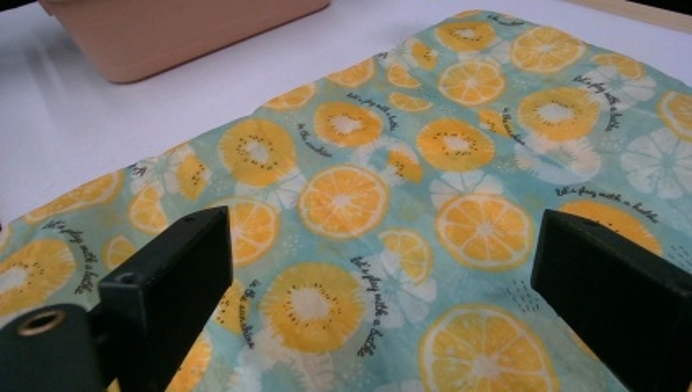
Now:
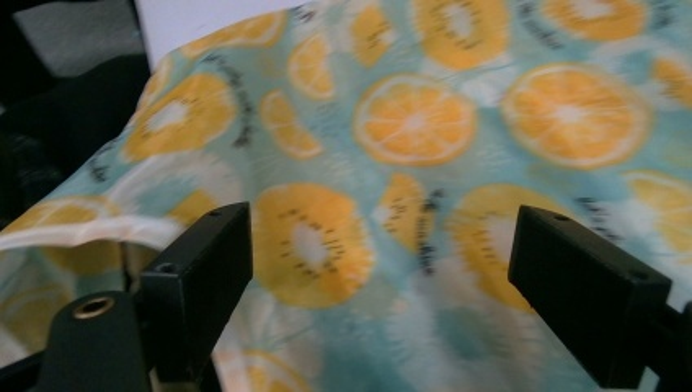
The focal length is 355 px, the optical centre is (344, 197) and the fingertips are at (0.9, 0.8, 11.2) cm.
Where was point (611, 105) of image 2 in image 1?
[366, 188]
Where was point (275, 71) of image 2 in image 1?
[115, 220]
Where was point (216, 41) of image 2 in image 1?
[58, 208]
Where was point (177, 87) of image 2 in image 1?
[17, 253]
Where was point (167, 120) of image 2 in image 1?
[8, 284]
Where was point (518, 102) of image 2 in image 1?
[307, 200]
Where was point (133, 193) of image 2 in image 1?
out of view
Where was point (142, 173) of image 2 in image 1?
out of view
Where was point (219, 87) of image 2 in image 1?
[60, 247]
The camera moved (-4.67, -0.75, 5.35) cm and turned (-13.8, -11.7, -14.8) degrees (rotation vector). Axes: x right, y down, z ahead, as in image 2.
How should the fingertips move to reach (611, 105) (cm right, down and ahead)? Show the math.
Same point in image 1: (366, 188)
Lens distortion: small
Without the rotation = (366, 188) rotated by (13.8, 11.7, 14.8) degrees = (456, 115)
Shift in x = 456 - 611 = -155 px
Pixels from centre = 456 - 344 = 112 px
Depth = (focal length × move right - pixels from centre × move ahead) / shift = (355 × (-4.67) - 112 × 5.35) / (-155) = (-1657.85 - 599.2) / (-155) = -2257.05 / (-155) = 14.6 cm
Right of the camera = (x - centre x) × depth / focal length = (611 - 344) × 14.6 / 355 = 11.0 cm
Down from the camera = (y - centre y) × depth / focal length = (105 - 197) × 14.6 / 355 = -3.8 cm
Offset = (right, down, depth) - fingertips = (11.0, -3.8, 14.6) - (0.9, 0.8, 11.2) = (10.1, -4.6, 3.4) cm
Would closing now pinch that exact spot? no
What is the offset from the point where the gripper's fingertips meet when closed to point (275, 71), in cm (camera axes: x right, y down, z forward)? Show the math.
Same point in image 1: (115, 220)
Lens distortion: small
Without the rotation = (115, 220) rotated by (13.8, 11.7, 14.8) degrees = (213, 90)
Shift in x = 213 - 275 = -62 px
Pixels from centre = 213 - 344 = -131 px
Depth = (focal length × move right - pixels from centre × move ahead) / shift = (355 × (-4.67) - (-131) × 5.35) / (-62) = (-1657.85 - (-700.85)) / (-62) = -957 / (-62) = 15.4 cm
Right of the camera = (x - centre x) × depth / focal length = (275 - 344) × 15.4 / 355 = -3.0 cm
Down from the camera = (y - centre y) × depth / focal length = (71 - 197) × 15.4 / 355 = -5.5 cm
Offset = (right, down, depth) - fingertips = (-3.0, -5.5, 15.4) - (0.9, 0.8, 11.2) = (-3.9, -6.3, 4.2) cm
Would closing now pinch that exact spot? no
